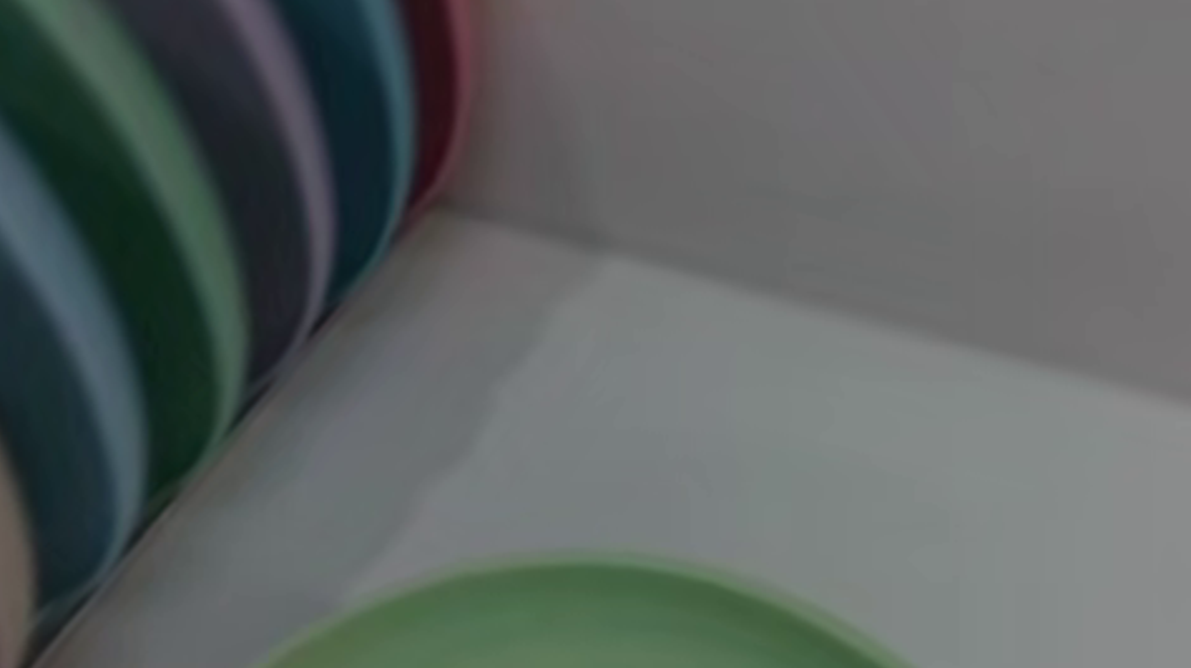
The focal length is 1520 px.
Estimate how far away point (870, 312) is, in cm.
43.1
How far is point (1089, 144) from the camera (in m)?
0.354
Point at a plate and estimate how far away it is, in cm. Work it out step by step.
Location: (74, 86)
Edges: (53, 190), (187, 133)
Apparent size = √((187 − 53)² + (190 − 133)²) = 146 px
True size ≈ 2.7 cm
Depth = focal length × true size / apparent size = 1520 × 2.7 / 146 = 28.1 cm
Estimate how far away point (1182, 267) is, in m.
0.378
